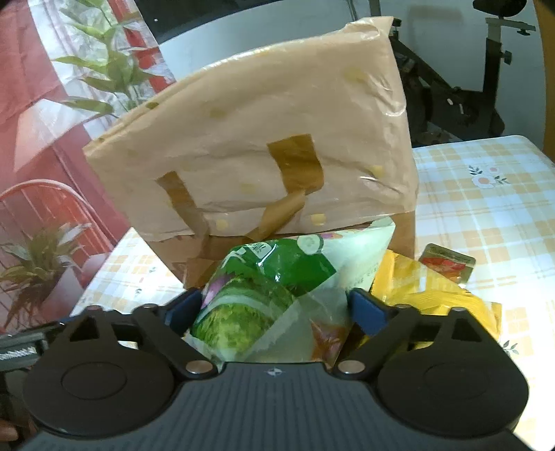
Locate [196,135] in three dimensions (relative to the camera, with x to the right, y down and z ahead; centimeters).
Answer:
(-5.3, -6.3, 16.0)

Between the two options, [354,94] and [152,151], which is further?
[152,151]

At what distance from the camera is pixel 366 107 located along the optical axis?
121 mm

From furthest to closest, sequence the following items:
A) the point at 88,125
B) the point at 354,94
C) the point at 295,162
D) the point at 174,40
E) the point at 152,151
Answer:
1. the point at 174,40
2. the point at 88,125
3. the point at 152,151
4. the point at 295,162
5. the point at 354,94

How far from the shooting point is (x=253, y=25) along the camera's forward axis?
973mm

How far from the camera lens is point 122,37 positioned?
523 mm

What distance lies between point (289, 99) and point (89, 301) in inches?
20.66

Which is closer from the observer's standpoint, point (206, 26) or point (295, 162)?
point (295, 162)

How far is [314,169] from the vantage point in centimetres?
15.8

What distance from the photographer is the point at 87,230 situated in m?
0.52

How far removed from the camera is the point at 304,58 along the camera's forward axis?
0.364ft

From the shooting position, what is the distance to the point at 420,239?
0.25 meters

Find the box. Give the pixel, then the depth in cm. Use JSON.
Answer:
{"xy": [263, 152], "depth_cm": 15.9}

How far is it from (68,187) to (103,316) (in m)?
0.59

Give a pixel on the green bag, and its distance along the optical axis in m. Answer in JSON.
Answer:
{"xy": [273, 298], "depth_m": 0.103}

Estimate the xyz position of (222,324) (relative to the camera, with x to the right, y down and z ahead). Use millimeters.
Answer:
(-20, 37, 93)

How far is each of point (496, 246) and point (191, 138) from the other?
296 mm

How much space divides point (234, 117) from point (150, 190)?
0.12 metres

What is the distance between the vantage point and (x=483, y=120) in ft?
2.33

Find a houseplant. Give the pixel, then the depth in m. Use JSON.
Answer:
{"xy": [103, 69], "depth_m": 0.502}
